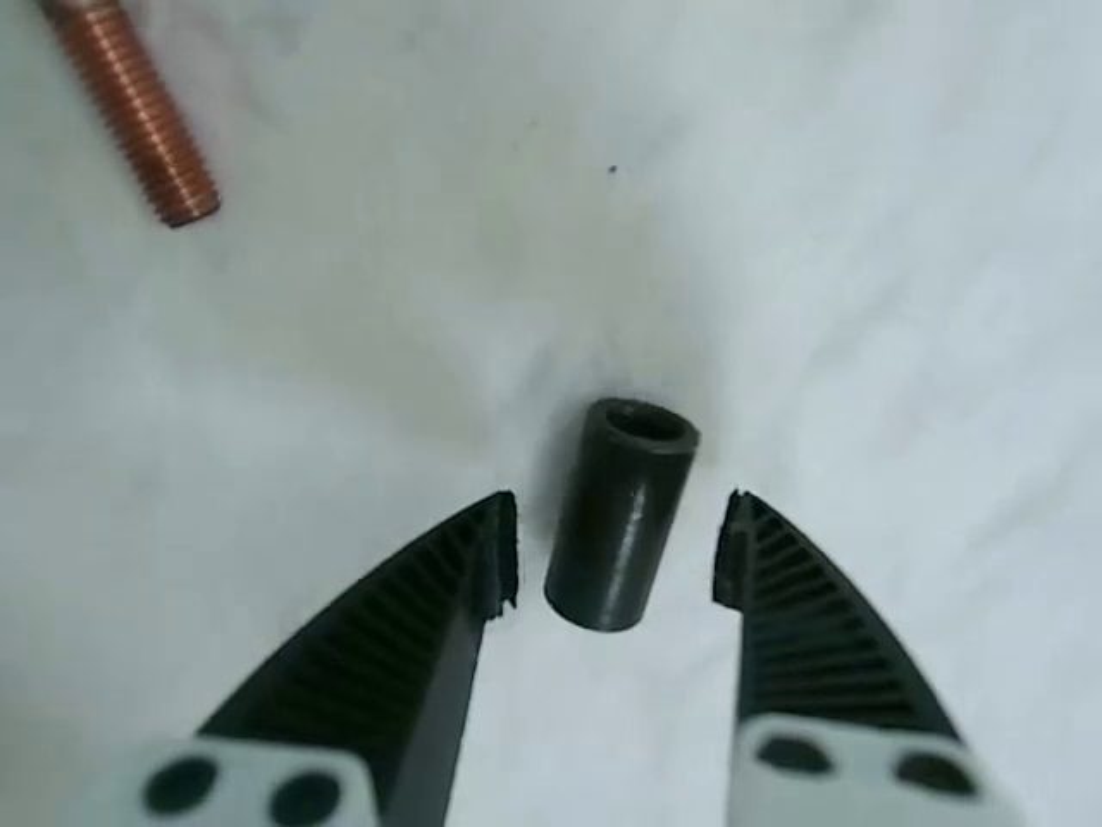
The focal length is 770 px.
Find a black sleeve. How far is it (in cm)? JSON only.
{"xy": [620, 514], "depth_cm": 12.9}
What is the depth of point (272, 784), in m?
0.074
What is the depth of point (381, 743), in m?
0.083
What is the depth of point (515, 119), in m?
0.120
